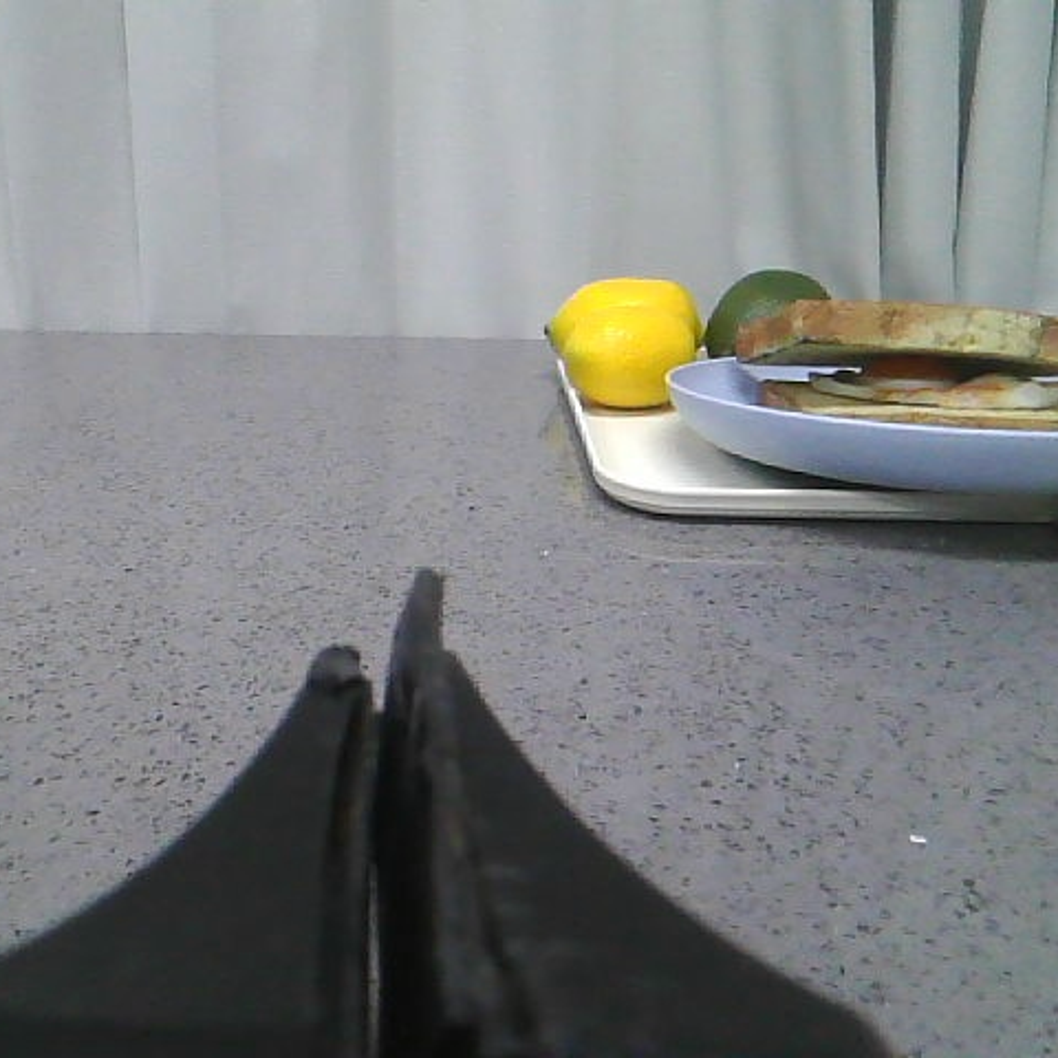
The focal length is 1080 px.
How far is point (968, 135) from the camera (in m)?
0.734
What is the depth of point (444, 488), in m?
0.484
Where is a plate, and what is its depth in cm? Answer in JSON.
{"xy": [801, 441], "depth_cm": 42.0}
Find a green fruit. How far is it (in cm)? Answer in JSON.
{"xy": [757, 296], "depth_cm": 61.9}
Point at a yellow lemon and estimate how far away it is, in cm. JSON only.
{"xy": [620, 353], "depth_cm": 56.7}
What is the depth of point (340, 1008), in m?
0.061
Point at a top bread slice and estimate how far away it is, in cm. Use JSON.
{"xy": [810, 331], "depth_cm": 45.2}
